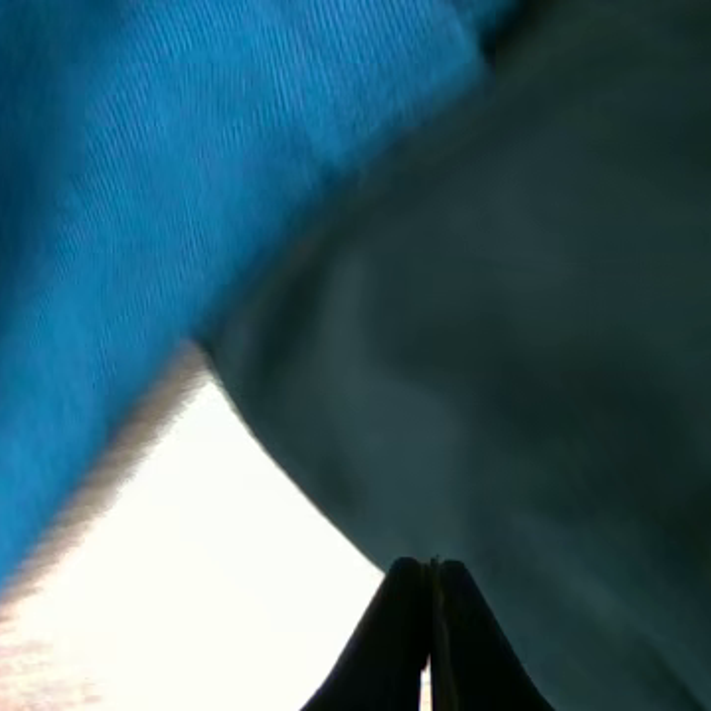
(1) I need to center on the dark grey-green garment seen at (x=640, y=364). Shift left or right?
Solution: Right
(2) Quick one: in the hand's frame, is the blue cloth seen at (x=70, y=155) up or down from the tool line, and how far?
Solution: Up by 2.2 in
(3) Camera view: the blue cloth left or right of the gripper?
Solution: Left
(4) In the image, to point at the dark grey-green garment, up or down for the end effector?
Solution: Up
